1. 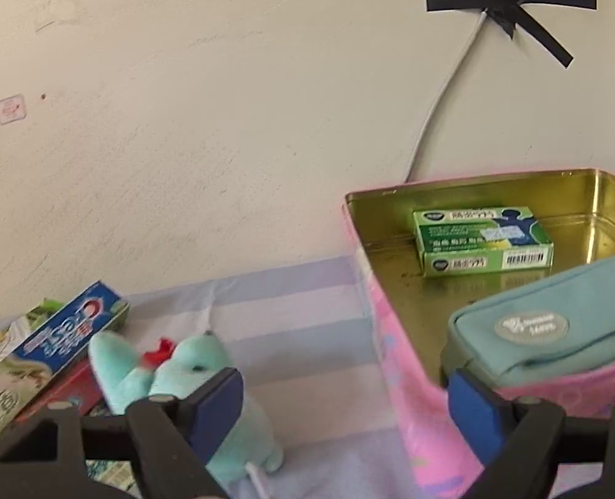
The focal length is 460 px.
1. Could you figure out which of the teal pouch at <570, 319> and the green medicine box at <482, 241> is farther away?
green medicine box
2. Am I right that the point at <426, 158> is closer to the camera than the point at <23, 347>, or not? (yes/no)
no
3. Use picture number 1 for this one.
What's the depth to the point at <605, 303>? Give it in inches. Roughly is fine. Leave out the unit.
10
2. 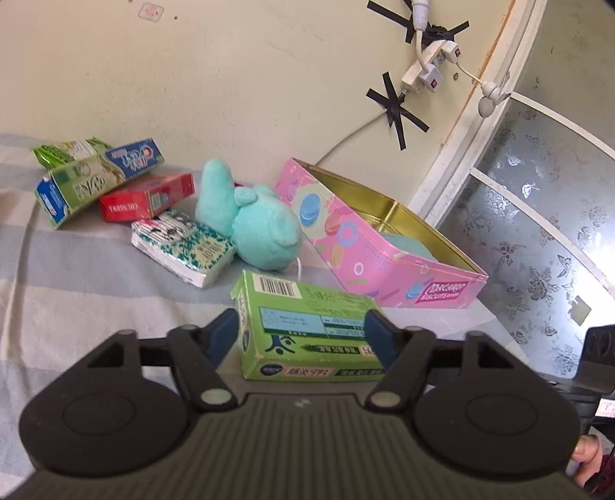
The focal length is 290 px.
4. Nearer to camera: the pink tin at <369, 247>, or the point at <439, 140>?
pink tin at <369, 247>
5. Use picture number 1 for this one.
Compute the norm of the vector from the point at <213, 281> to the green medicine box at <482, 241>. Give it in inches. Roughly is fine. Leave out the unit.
10
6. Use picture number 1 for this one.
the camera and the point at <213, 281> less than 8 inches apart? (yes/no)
no
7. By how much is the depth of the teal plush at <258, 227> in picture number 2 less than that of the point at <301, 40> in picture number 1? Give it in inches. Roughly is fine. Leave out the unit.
7
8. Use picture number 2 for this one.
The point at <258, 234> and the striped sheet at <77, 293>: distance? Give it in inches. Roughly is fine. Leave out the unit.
6
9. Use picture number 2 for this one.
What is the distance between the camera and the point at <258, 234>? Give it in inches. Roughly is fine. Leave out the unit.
9
